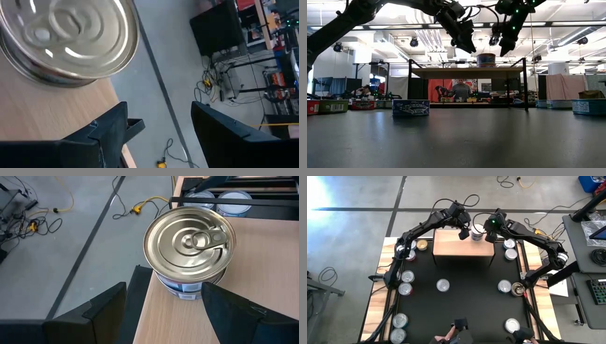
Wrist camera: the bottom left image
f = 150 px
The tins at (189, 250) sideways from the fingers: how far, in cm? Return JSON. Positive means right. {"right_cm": 2.8}
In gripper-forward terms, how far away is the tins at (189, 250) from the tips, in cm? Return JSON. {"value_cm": 4.5}
